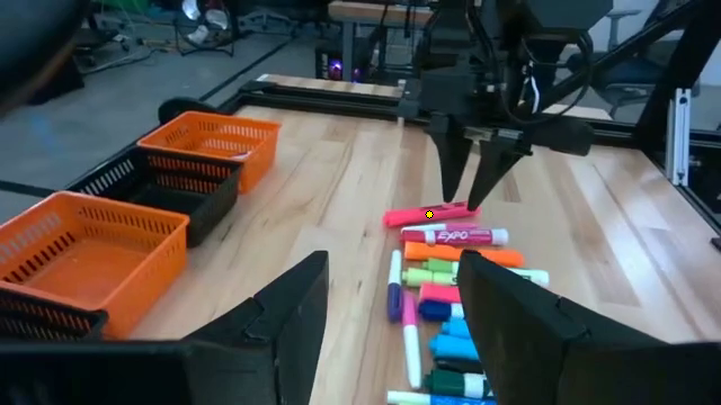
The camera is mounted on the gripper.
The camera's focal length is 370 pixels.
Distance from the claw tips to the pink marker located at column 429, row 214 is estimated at 13.0 inches.
